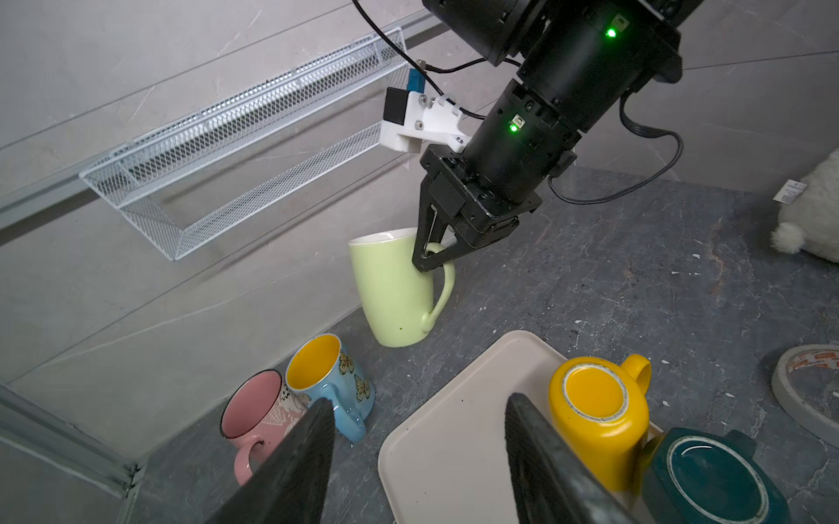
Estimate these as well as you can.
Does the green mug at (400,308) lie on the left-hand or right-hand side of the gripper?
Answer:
Hmm, left.
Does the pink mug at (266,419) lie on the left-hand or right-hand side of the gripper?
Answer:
Hmm, left.
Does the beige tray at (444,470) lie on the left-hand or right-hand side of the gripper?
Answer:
Hmm, right.
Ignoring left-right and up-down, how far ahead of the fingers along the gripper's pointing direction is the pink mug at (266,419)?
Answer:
17.4 centimeters along the approach axis.
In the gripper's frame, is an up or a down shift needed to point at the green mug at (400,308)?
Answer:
Move the gripper down.
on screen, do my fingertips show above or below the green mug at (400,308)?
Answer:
In the camera image, the fingertips are below the green mug at (400,308).
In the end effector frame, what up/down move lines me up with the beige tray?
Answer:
28.9 centimeters down in the tool frame.
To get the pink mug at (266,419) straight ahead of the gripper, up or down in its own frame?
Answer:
It's down.
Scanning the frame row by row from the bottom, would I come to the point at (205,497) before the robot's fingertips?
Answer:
Yes.
